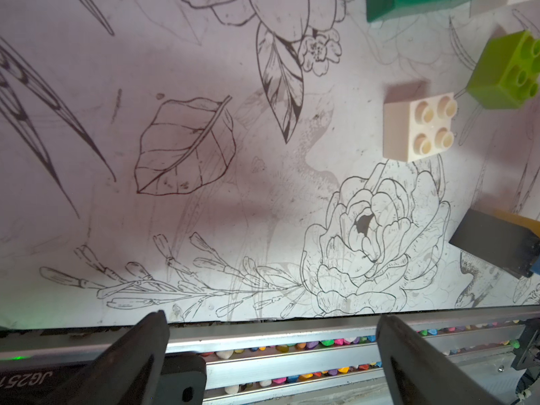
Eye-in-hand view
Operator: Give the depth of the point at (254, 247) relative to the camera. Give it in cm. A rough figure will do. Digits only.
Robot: 14
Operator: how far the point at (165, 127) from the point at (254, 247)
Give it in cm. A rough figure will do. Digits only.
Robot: 8
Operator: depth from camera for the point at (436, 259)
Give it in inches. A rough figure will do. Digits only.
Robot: 8
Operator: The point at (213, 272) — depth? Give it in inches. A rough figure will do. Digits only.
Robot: 5
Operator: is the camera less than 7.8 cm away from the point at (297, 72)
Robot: no
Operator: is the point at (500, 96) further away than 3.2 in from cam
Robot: yes
